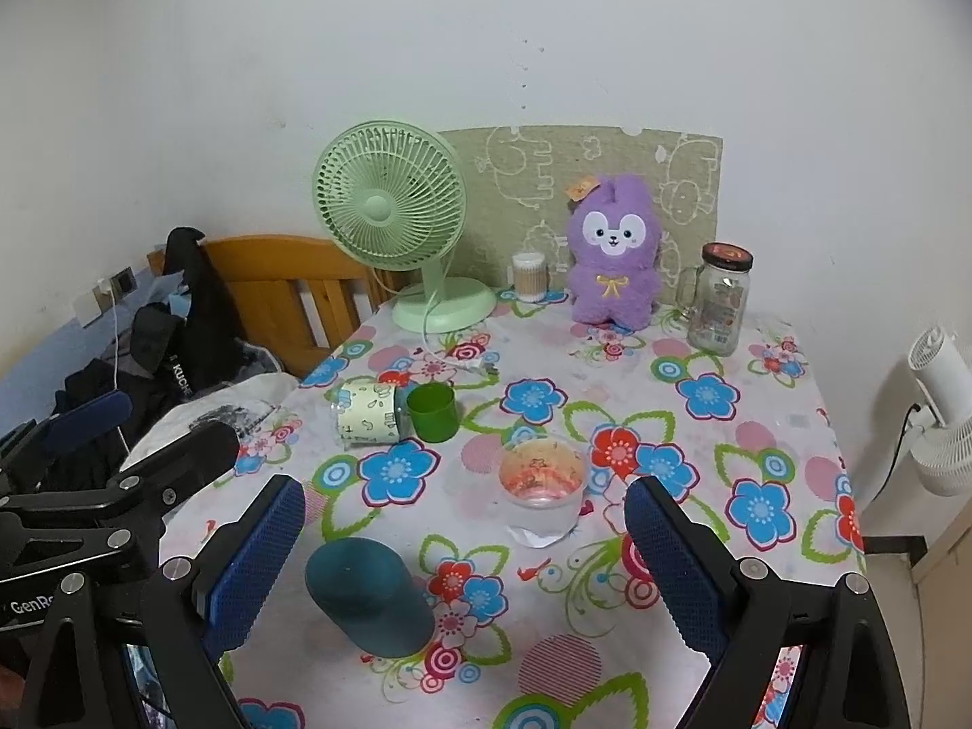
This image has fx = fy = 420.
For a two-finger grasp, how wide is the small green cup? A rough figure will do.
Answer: 0.05 m.
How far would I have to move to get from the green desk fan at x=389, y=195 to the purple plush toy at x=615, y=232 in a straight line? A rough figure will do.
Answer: 0.31 m.
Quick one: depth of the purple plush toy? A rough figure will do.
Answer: 0.54 m.
